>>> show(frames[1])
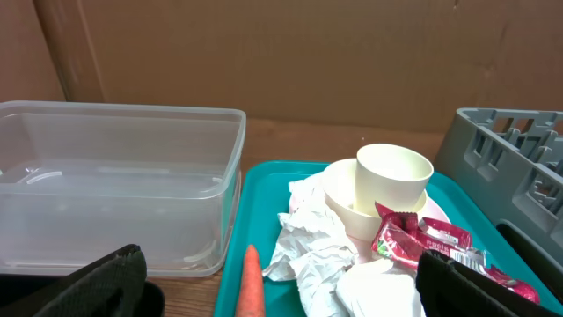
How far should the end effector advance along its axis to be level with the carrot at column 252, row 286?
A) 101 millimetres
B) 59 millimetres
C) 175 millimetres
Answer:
A)
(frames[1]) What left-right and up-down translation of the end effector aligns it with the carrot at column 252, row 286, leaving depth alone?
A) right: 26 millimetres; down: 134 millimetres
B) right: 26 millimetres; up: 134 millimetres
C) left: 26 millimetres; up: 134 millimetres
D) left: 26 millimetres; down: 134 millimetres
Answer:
D)
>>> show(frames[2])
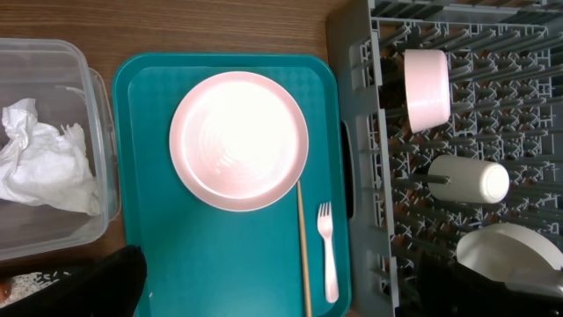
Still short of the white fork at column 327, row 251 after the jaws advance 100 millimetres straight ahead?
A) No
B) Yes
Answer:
B)
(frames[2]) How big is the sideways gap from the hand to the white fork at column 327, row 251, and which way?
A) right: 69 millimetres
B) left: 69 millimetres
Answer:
A)
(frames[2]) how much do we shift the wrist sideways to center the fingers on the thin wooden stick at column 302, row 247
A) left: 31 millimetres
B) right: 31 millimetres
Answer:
B)
